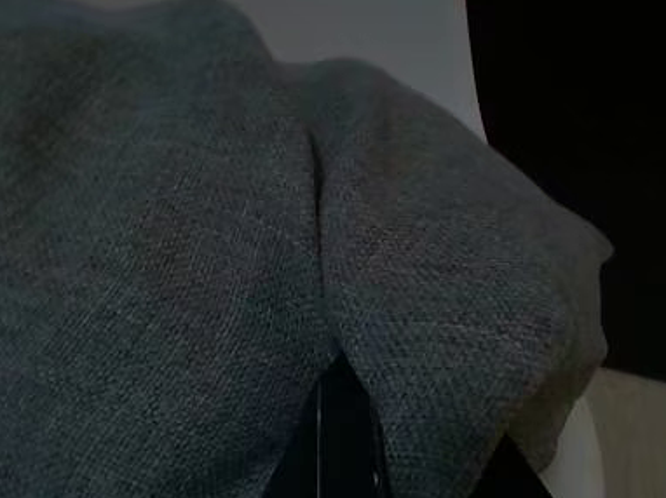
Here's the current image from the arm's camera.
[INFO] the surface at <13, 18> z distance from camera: 14.1 centimeters
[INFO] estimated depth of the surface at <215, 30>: 14.9 centimeters
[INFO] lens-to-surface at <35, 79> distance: 12.6 centimeters
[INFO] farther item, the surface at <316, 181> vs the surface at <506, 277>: the surface at <316, 181>
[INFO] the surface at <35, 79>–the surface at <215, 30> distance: 3.9 centimeters
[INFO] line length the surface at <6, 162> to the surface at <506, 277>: 8.1 centimeters
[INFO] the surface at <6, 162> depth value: 11.5 centimeters
